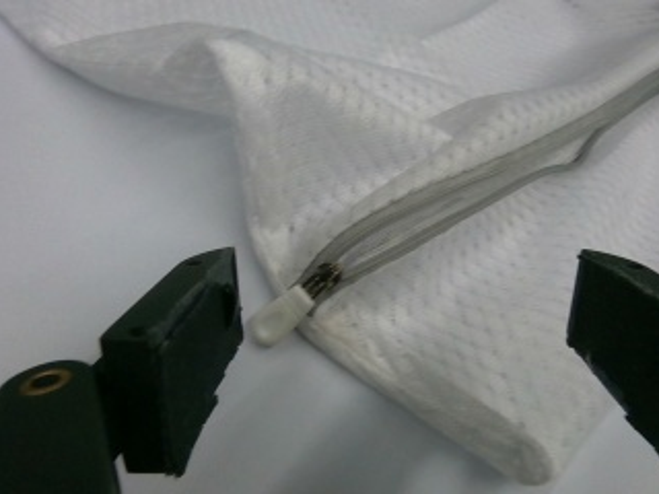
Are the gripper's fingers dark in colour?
Yes, the gripper's fingers are dark.
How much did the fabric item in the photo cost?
The photo can't show what it cost.
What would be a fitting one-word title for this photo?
Zipper
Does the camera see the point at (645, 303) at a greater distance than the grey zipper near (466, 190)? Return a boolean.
False
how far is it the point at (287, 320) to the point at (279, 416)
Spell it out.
Three centimetres
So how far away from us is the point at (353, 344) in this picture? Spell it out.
Thirteen centimetres
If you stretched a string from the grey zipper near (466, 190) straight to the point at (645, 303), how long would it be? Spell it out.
Nine centimetres
